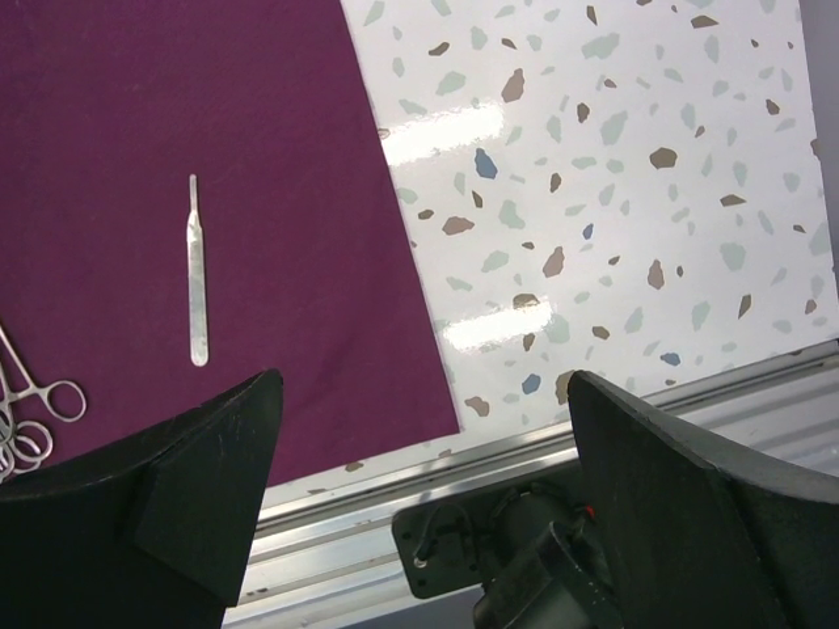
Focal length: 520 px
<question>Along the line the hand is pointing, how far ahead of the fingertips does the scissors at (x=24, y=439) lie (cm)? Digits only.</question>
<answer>7.8</answer>
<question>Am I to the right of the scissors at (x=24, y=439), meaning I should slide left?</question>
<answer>yes</answer>
